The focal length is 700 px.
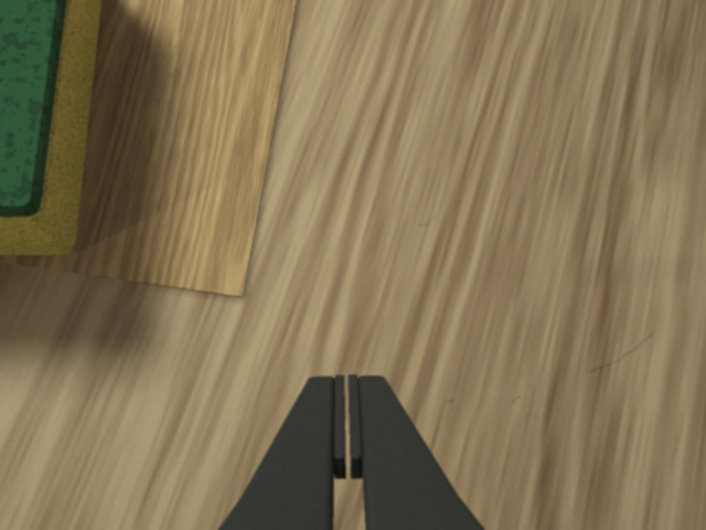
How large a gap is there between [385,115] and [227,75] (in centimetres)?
5.6

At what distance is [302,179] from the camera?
23.0 centimetres

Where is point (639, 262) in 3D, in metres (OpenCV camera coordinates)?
(0.093, -0.001, 0.231)

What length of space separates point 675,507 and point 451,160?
126 mm

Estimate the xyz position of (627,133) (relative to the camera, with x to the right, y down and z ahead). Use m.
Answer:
(0.095, -0.046, 0.246)

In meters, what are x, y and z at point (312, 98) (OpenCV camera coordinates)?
(-0.014, -0.057, 0.240)

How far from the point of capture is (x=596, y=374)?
217 mm

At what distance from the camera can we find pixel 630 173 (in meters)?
0.241

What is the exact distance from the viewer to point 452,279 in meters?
0.223

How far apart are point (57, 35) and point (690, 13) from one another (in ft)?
0.729

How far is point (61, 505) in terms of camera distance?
0.192m

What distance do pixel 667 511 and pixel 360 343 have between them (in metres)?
0.102

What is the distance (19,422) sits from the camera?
0.651 feet

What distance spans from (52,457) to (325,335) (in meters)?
0.086

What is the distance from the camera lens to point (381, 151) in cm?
23.5

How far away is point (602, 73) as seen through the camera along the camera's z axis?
0.253 m

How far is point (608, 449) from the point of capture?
0.691 feet
